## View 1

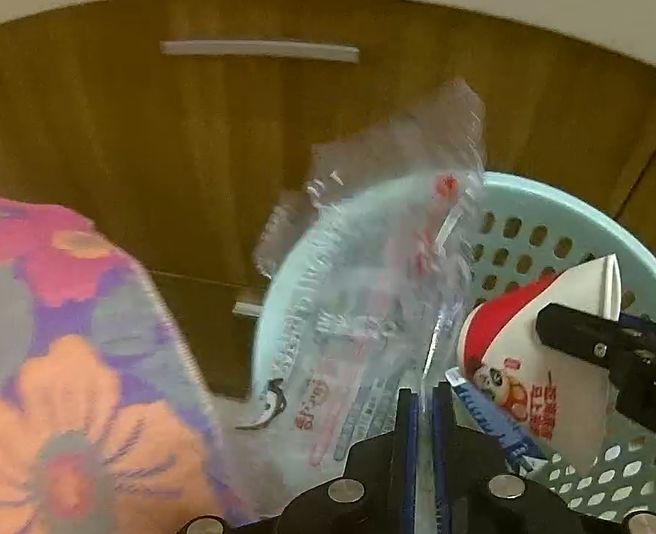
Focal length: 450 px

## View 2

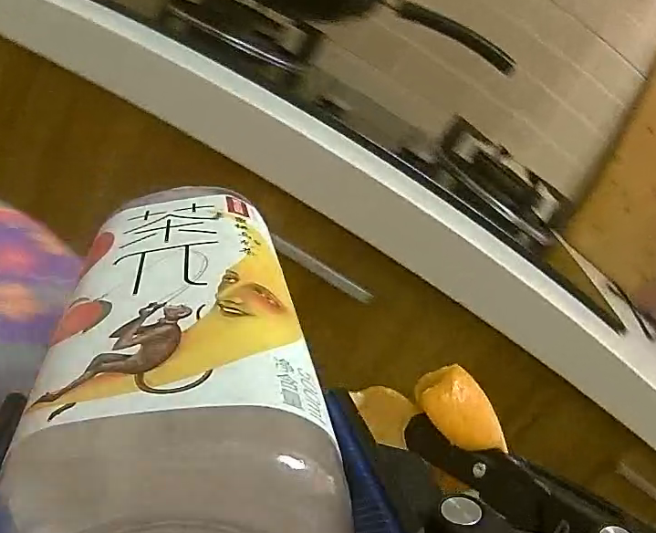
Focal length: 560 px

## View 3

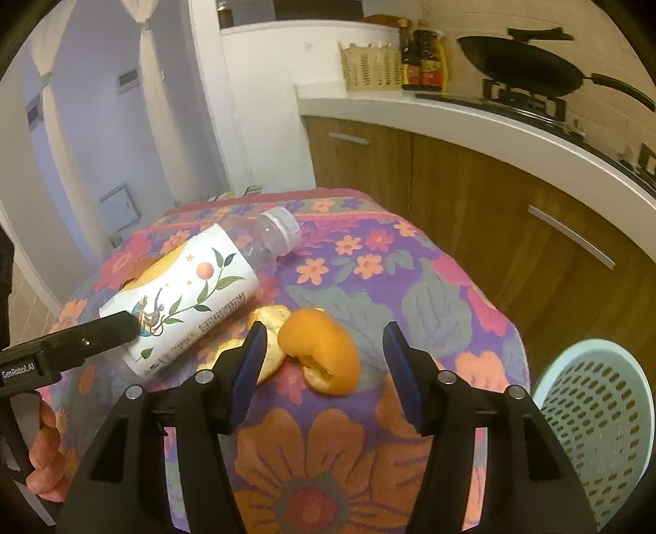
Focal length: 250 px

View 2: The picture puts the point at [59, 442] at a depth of 0.080 m.
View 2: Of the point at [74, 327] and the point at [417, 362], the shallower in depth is the point at [74, 327].
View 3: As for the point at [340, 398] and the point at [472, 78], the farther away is the point at [472, 78].
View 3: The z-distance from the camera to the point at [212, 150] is 0.728 m.
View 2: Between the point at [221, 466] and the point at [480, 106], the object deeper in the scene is the point at [480, 106].
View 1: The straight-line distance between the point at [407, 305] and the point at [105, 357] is 0.115 m.
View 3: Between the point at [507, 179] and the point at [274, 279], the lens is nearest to the point at [274, 279].
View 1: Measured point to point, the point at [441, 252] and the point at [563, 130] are 0.211 m apart.
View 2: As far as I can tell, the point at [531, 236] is 0.687 m from the camera.
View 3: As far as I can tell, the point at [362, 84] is 0.585 m from the camera.
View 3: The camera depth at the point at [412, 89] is 0.644 m.
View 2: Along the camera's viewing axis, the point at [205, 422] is 0.083 m out.
